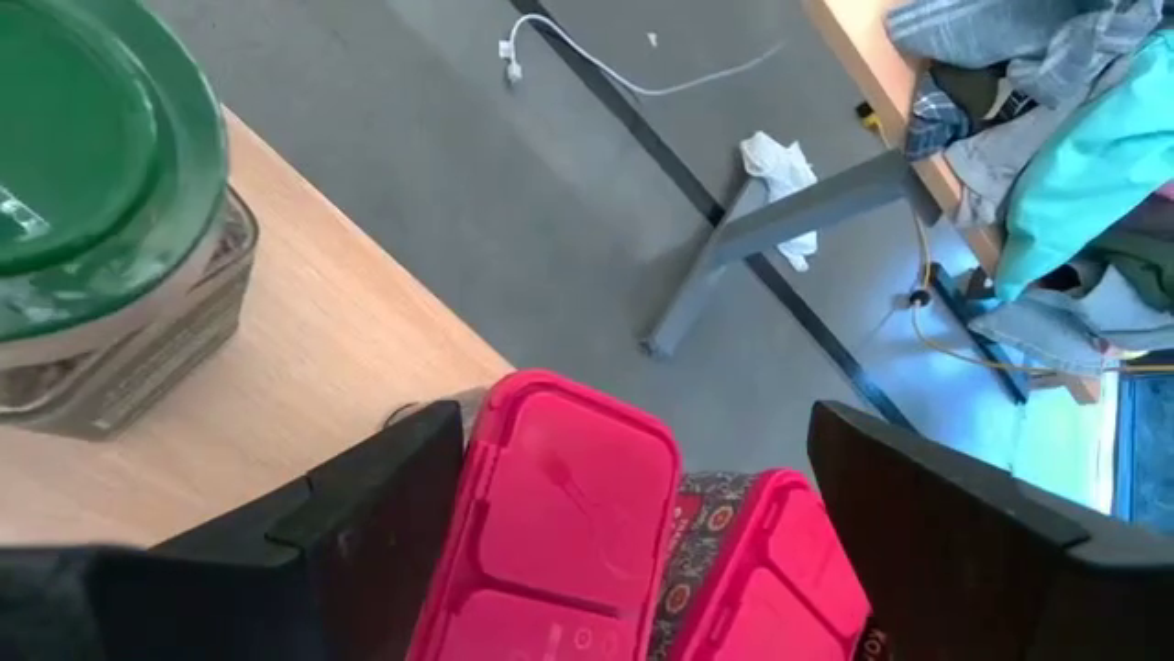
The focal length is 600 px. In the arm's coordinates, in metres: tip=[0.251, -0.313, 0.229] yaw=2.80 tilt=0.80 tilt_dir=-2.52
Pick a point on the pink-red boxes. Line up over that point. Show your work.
Pink-red boxes: pixel (553, 515)
Spot straight below the gripper: (614, 430)
Error right in the picture ≈ -0.012 m
Error up in the picture ≈ -0.016 m
Picture right, in the arm's axes = (cos(yaw), sin(yaw)) = (cos(2.80), sin(2.80)) = (-0.942, 0.335)
Picture up, in the arm's axes = (-sin(yaw), cos(yaw)) = (-0.335, -0.942)
Move = error right × picture right + error up × picture up = -0.012 × (-0.942, 0.335) + (-0.016) × (-0.335, -0.942) = (0.017, 0.011) m
New position = tip + move = (0.251, -0.313) + (0.017, 0.011) = (0.268, -0.302) m
Distance to move = √(0.017² + 0.011²) = 0.02025 m
Lined up already (within 0.02 m)? 0.02025 ≥ 0.02, so no
